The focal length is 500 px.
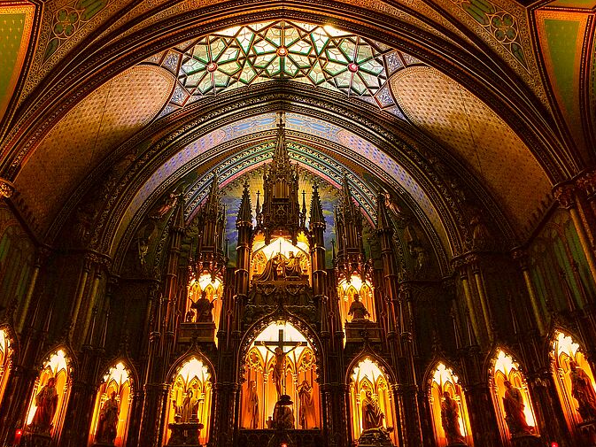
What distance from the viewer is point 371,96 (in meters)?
19.0

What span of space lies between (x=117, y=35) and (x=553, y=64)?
40.6ft

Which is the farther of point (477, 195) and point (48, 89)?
point (477, 195)

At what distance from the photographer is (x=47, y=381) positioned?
13.5m

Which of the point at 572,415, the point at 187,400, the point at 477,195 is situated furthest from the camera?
the point at 477,195

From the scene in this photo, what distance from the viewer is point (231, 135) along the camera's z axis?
68.6ft

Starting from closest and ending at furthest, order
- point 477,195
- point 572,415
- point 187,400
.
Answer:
point 572,415
point 187,400
point 477,195

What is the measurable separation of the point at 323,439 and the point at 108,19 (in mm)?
13313

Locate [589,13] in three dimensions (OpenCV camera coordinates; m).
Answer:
(7.14, -5.14, 11.97)

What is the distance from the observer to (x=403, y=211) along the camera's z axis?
762 inches

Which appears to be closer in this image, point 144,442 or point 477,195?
point 144,442

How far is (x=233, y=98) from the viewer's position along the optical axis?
1968 cm

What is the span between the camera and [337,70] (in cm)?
1888

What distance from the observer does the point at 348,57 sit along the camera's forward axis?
18.2m

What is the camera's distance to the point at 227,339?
1486 centimetres

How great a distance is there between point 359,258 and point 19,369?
10602 millimetres

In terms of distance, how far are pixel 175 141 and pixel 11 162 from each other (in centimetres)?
684

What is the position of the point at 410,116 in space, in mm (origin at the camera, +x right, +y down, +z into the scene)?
(4233, -4033, 18523)

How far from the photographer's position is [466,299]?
15.5 meters

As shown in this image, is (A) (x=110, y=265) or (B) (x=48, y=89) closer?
(B) (x=48, y=89)

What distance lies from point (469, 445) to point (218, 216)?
450 inches

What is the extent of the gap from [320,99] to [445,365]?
36.2 feet

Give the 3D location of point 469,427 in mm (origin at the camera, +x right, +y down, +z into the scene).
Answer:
(4741, 5617, 13623)
